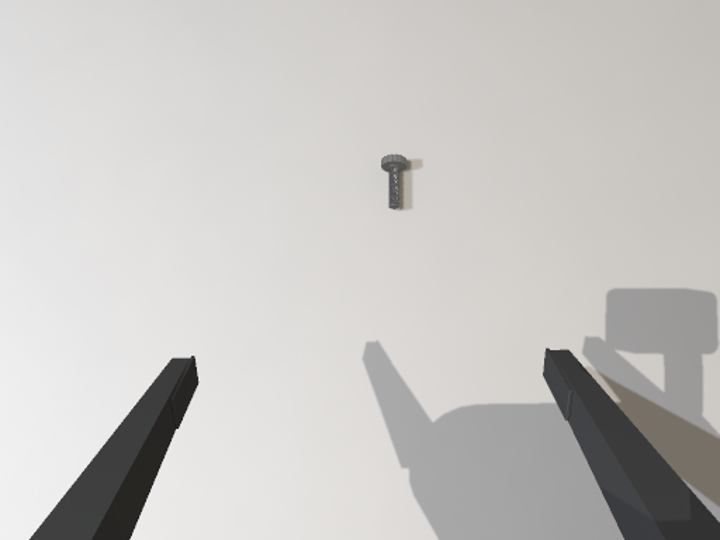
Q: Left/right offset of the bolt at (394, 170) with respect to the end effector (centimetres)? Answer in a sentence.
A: For the fingers to line up with the bolt at (394, 170), the hand should shift 1.6 centimetres to the right.
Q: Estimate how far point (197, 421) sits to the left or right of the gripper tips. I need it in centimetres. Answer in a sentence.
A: Relative to the jaws, the side-to-side position of point (197, 421) is 8.6 centimetres to the left.
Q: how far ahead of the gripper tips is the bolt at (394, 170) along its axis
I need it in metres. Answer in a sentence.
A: Ignoring sideways offset, the bolt at (394, 170) is ahead of the fingertips along the gripper's axis by 0.182 metres.
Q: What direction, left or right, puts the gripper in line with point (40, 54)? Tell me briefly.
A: Relative to the gripper, point (40, 54) is on the left.
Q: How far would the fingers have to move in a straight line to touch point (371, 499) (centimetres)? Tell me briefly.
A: Point (371, 499) is located 14.7 centimetres from the end effector's fingertips.
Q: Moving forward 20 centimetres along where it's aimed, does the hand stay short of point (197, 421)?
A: no
